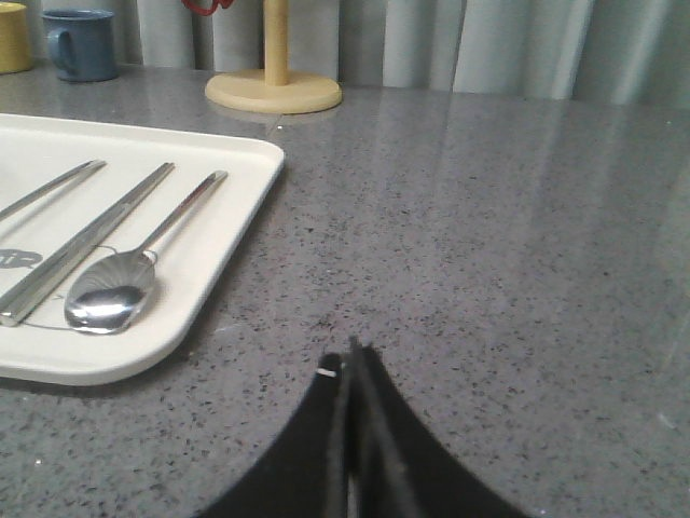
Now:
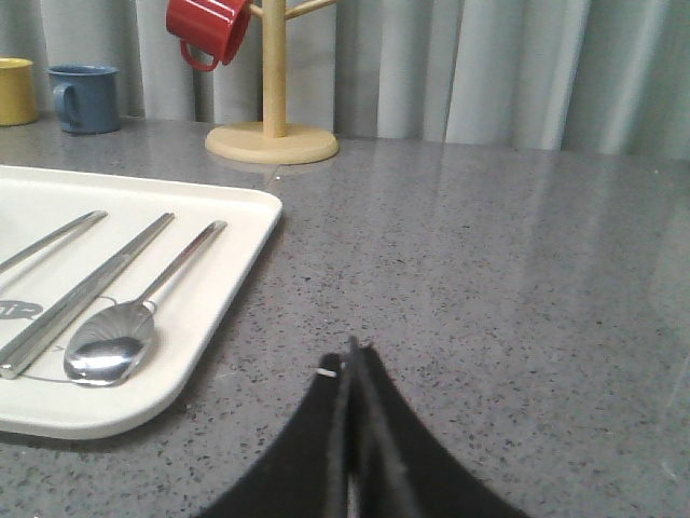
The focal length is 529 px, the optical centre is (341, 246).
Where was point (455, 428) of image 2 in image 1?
[458, 376]
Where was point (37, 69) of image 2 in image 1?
[30, 14]
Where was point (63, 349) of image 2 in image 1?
[63, 297]
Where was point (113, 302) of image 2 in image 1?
[113, 251]
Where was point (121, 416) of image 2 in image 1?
[122, 362]
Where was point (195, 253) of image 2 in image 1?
[196, 203]
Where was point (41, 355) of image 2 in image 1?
[41, 303]
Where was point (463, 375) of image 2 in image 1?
[467, 324]
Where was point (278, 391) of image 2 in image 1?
[281, 339]
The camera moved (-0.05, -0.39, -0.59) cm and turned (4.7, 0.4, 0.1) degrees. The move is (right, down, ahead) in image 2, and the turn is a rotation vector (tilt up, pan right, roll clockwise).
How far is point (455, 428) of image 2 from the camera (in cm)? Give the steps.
Same point in image 1: (458, 376)
Lens distortion: small
With the camera's turn undone = (458, 376) rotated by (-4.7, -0.4, -0.1) degrees = (457, 423)
Parallax in y = 423 - 428 = -5 px, too small to triangulate
Estimated depth ~ 22.4 cm
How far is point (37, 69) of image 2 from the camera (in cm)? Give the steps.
Same point in image 1: (30, 14)
Lens distortion: small
With the camera's turn undone = (30, 14) rotated by (-4.7, -0.4, -0.1) degrees = (35, 64)
Parallax in y = 64 - 69 = -5 px, too small to triangulate
Estimated depth ~ 69.3 cm
